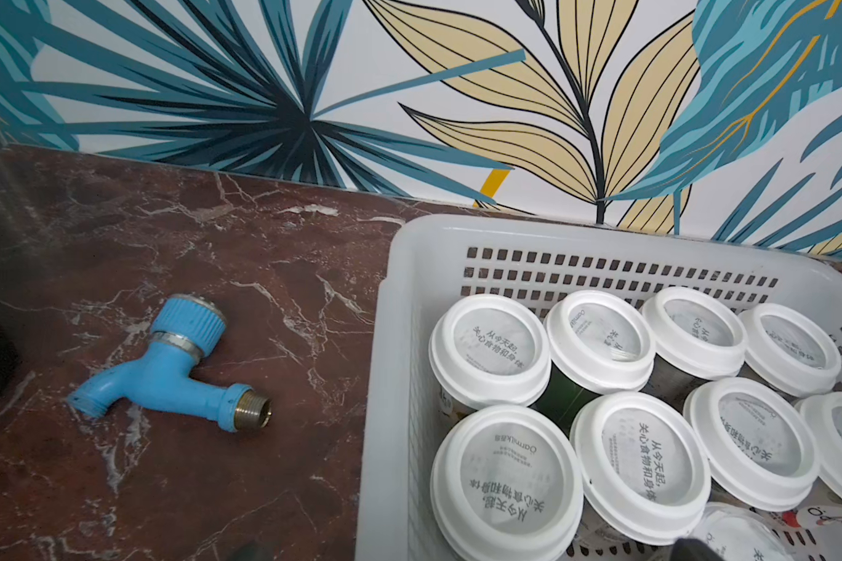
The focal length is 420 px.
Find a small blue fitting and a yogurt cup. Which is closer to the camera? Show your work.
Small blue fitting: pixel (152, 381), depth ≈ 24.9 cm
Yogurt cup: pixel (505, 476), depth ≈ 19.7 cm
Comparison: 19.7 < 24.9
Closer to the camera: yogurt cup
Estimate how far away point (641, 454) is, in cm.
22.1
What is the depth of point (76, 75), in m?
0.383
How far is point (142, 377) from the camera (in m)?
0.249
